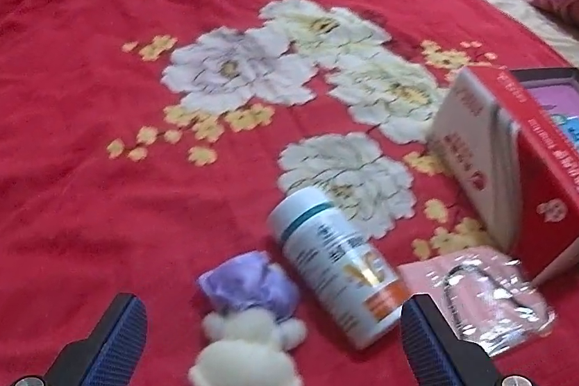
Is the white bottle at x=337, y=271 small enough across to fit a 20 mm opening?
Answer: no
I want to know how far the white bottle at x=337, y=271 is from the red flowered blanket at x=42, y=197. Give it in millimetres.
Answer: 233 mm
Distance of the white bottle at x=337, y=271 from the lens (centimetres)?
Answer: 26 cm
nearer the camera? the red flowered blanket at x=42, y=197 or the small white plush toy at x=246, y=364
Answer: the small white plush toy
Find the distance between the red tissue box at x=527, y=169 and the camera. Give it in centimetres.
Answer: 28 cm
